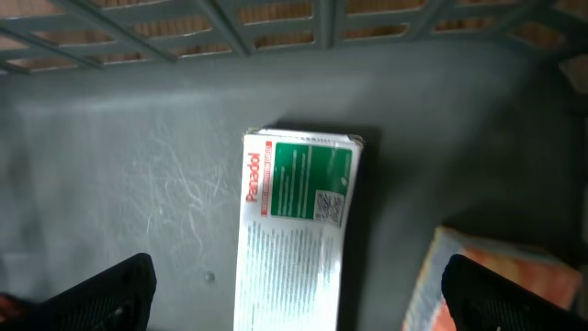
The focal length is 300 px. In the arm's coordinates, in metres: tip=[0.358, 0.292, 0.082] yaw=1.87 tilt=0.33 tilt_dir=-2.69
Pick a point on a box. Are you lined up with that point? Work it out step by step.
Box: pixel (299, 164)
Going straight down, the gripper lands at: (298, 230)
Gap right in the picture: about 0.000 m
Gap up in the picture: about 0.029 m
Picture right, in the arm's axes = (cos(yaw), sin(yaw)) = (cos(1.87), sin(1.87)) = (-0.295, 0.956)
Picture up, in the arm's axes = (-sin(yaw), cos(yaw)) = (-0.956, -0.295)
Move = gap right * picture right + gap up * picture up = 0.000 * (-0.295, 0.956) + 0.029 * (-0.956, -0.295) = (-0.028, -0.009) m
New position = tip + move = (0.358, 0.292) + (-0.028, -0.009) = (0.330, 0.283) m
Distance to move = sqrt((-0.028)^2 + (-0.009)^2) = 0.029 m
Lined up (within 0.02 m)? 0.029 >= 0.02, so no
